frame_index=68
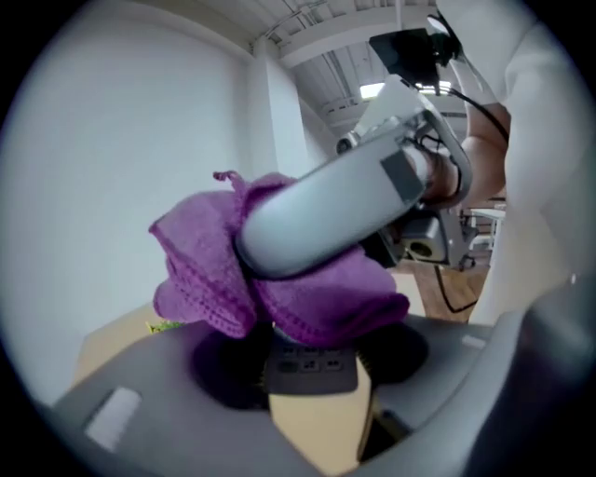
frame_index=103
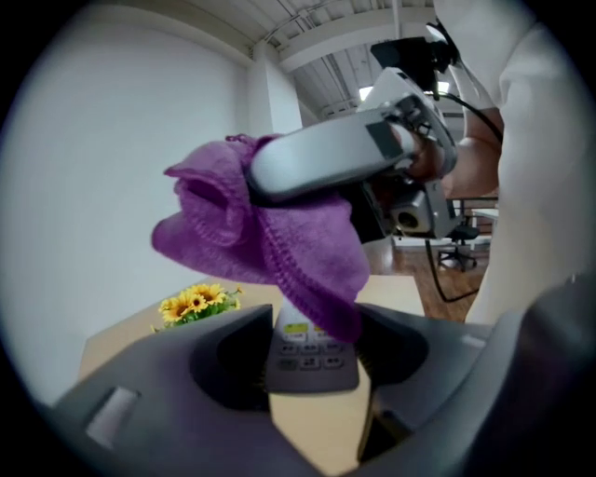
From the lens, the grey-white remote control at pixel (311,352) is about 53 mm away.
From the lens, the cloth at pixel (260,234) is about 74 mm away.
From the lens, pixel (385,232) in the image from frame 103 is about 141 mm away.
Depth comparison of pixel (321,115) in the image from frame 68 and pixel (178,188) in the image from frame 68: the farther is pixel (321,115) in the image from frame 68.
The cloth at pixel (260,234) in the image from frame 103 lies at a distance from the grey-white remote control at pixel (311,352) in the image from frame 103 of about 63 mm.
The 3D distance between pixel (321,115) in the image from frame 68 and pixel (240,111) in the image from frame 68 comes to 2061 mm.
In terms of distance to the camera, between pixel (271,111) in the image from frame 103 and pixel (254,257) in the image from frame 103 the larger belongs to pixel (271,111) in the image from frame 103.
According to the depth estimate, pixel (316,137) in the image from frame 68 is 2061 mm from the camera.
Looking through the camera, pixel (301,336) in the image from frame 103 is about 61 mm away.
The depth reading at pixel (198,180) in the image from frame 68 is 667 mm.
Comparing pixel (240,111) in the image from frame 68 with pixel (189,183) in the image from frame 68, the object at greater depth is pixel (240,111) in the image from frame 68.
